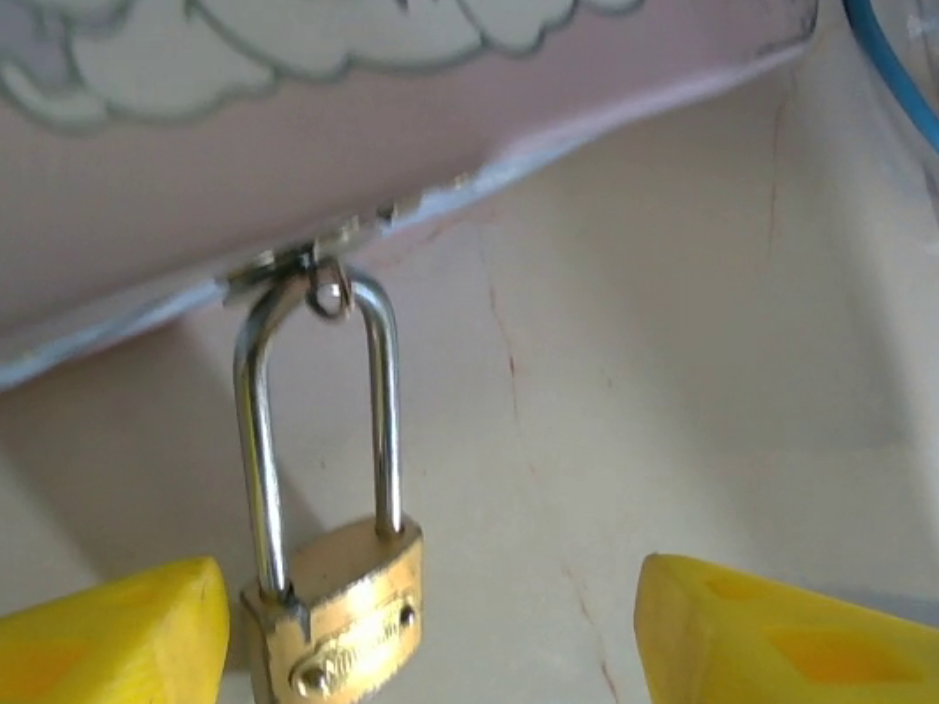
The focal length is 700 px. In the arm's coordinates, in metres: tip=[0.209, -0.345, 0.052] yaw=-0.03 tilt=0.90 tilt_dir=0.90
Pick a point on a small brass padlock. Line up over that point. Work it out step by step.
Small brass padlock: pixel (341, 618)
Where the gripper would land: (370, 582)
Gap right in the picture ≈ -0.005 m
Gap up in the picture ≈ -0.005 m
Picture right, in the arm's axes = (cos(yaw), sin(yaw)) = (cos(-0.03), sin(-0.03)) = (1.000, -0.030)
Picture up, in the arm's axes = (-sin(yaw), cos(yaw)) = (0.030, 1.000)
Move = gap right · picture right + gap up · picture up = -0.005 · (1.000, -0.030) + (-0.005) · (0.030, 1.000) = (-0.005, -0.005) m
New position = tip + move = (0.209, -0.345) + (-0.005, -0.005) = (0.204, -0.350) m
Length of the move = √((-0.005)² + (-0.005)²) = 0.007 m
Lined up already (within 0.02 m)? 0.007 < 0.02, so yes
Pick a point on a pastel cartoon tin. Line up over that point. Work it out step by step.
Pastel cartoon tin: pixel (207, 124)
Where the gripper would land: (370, 582)
Gap right in the picture ≈ -0.046 m
Gap up in the picture ≈ 0.037 m
Picture right, in the arm's axes = (cos(yaw), sin(yaw)) = (cos(-0.03), sin(-0.03)) = (1.000, -0.030)
Picture up, in the arm's axes = (-sin(yaw), cos(yaw)) = (0.030, 1.000)
Move = gap right · picture right + gap up · picture up = -0.046 · (1.000, -0.030) + 0.037 · (0.030, 1.000) = (-0.045, 0.038) m
New position = tip + move = (0.209, -0.345) + (-0.045, 0.038) = (0.164, -0.307) m
Length of the move = √((-0.045)² + 0.038²) = 0.059 m
Lined up already (within 0.02 m)? 0.059 ≥ 0.02, so no
